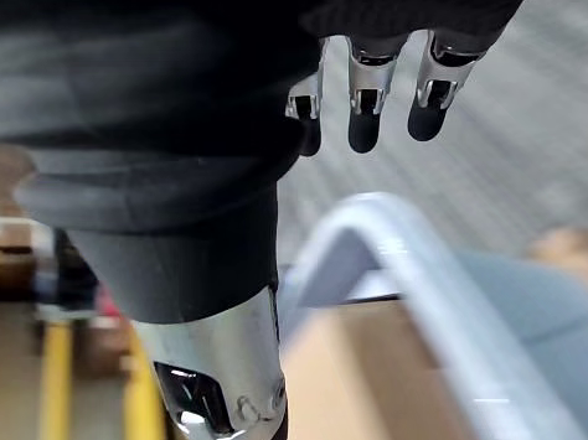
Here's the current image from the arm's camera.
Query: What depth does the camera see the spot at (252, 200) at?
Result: about 6.5 centimeters
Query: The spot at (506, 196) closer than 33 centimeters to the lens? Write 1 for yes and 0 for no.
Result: 0
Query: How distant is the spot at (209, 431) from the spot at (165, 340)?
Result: about 2.8 centimeters
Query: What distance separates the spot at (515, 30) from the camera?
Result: about 66.4 centimeters
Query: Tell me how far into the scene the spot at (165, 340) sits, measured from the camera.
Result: about 7.1 centimeters
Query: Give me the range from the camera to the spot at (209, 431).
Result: about 8.3 centimeters
